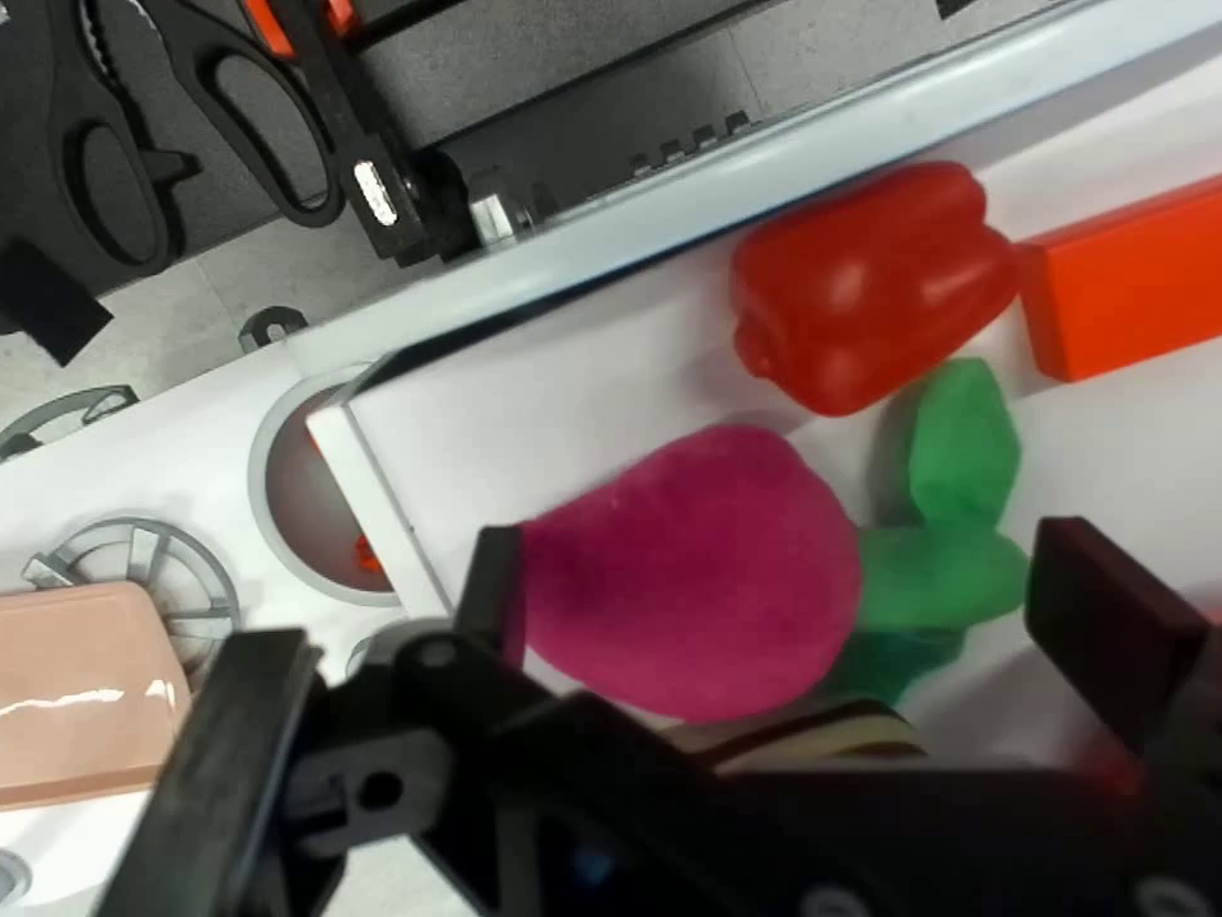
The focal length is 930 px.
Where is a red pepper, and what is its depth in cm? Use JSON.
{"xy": [877, 271], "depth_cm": 15.6}
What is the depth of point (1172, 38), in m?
0.13
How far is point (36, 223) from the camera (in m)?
0.31
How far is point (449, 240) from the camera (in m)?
0.33
